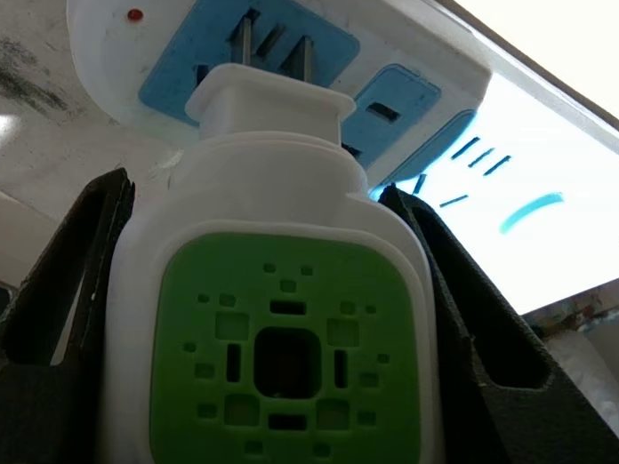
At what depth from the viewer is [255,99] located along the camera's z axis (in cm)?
9.8

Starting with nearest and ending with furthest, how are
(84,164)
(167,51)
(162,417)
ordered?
(162,417), (167,51), (84,164)

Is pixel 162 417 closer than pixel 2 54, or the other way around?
pixel 162 417

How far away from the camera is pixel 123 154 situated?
16.3cm

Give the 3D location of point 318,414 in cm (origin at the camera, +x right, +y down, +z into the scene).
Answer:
(0.1, 2.3, 7.5)

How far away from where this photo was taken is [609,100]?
7.31 inches

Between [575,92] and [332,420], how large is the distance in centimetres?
14.3

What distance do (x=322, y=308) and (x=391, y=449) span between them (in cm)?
2.0

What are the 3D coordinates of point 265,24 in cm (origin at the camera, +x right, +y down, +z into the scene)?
(-0.9, -4.1, 11.2)

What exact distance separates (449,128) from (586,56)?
56 millimetres

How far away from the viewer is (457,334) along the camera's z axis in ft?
0.29

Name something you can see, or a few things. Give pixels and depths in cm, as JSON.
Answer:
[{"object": "power strip", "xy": [277, 50], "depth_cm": 11.7}]

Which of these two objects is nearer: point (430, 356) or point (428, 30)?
point (430, 356)

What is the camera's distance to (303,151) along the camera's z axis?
3.49 inches

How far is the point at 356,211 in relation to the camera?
0.09 meters

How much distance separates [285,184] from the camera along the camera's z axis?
0.281 feet

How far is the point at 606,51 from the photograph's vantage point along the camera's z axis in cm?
17.0

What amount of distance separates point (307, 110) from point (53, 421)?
65mm
